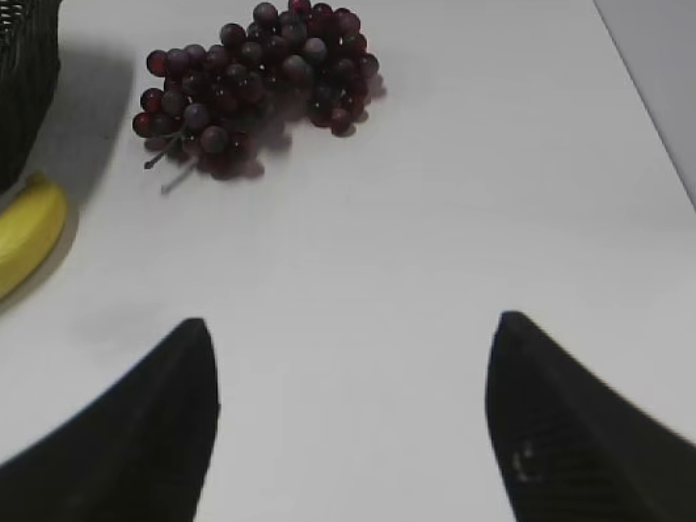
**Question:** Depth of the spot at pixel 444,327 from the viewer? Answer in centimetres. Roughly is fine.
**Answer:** 35

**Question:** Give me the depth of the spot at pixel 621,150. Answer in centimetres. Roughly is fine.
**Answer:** 43

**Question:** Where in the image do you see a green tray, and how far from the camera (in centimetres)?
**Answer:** no green tray visible

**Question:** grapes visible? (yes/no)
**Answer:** yes

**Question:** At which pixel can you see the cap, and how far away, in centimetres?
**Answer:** cap not visible

